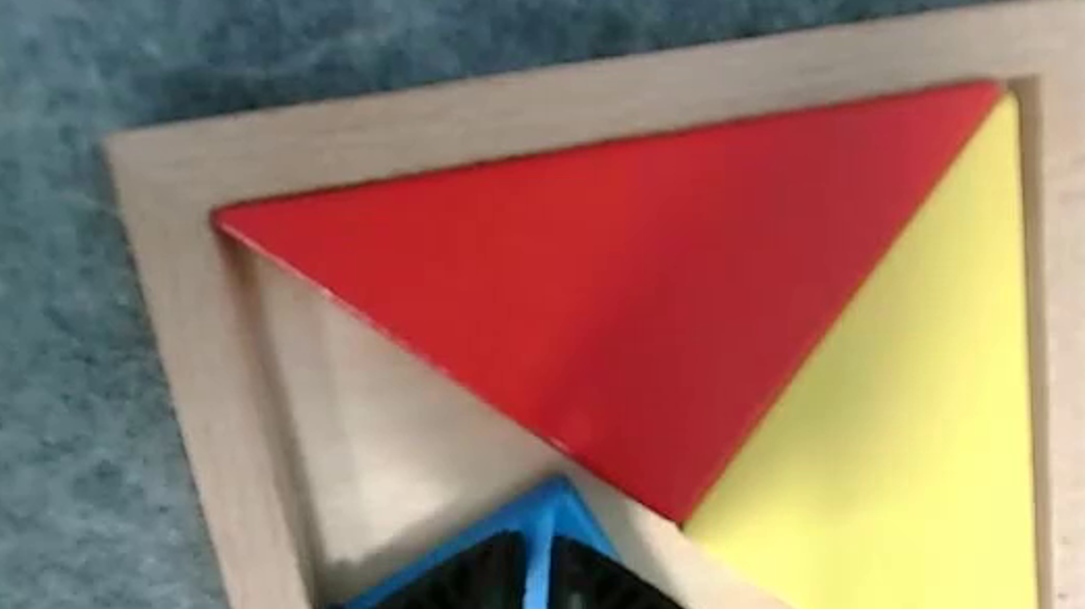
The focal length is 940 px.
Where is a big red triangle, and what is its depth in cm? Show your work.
Pixel: (630, 294)
Edge pixels: (606, 144), (668, 515)
Span in pixels = sqrt((668 - 606)**2 + (515 - 144)**2) = 376 px
Actual span ~ 4.8 cm
Distance = focal length * actual span / span in pixels = 940 * 4.8 / 376 = 12.0 cm
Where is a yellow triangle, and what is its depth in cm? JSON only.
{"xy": [876, 501], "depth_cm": 12.6}
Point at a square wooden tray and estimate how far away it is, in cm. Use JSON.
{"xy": [339, 454], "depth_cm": 12.4}
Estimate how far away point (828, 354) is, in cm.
12.0
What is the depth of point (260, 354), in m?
0.117
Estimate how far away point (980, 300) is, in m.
0.121
